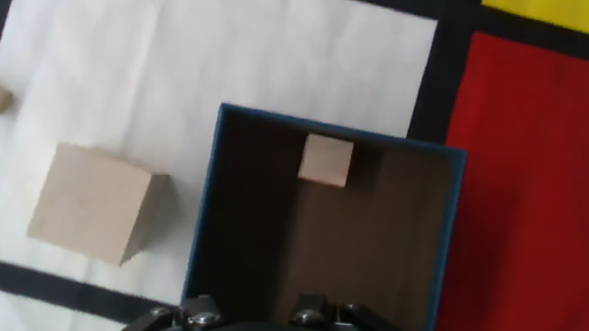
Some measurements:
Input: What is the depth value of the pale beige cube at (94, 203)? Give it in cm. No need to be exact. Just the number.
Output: 31
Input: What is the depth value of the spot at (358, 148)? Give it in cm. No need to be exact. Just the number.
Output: 38
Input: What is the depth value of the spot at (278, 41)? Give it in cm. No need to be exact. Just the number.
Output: 38
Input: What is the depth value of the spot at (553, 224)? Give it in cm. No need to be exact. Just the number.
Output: 39
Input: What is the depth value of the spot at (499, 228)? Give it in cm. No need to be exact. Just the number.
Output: 39
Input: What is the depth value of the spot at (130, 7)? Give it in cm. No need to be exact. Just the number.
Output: 37
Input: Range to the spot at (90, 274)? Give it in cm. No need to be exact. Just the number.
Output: 37
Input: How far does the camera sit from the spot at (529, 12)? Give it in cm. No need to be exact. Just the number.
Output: 39
